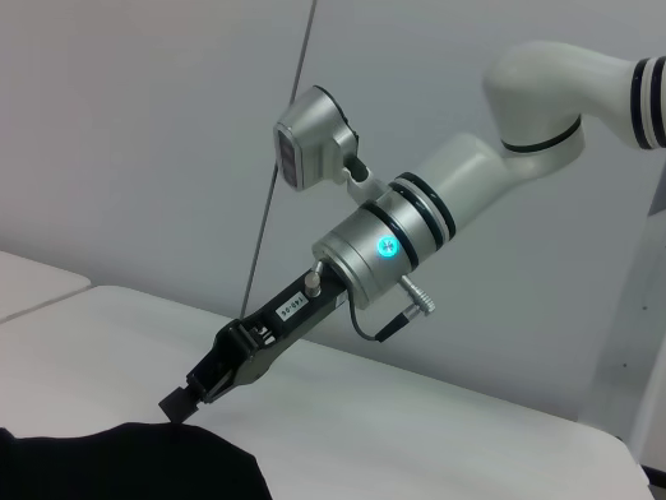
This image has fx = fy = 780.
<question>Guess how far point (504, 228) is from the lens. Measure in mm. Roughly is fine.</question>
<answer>approximately 806 mm</answer>
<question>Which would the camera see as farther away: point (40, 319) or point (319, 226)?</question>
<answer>point (319, 226)</answer>
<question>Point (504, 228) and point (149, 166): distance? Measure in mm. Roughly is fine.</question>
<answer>approximately 387 mm</answer>
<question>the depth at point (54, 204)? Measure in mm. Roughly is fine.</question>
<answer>approximately 874 mm</answer>
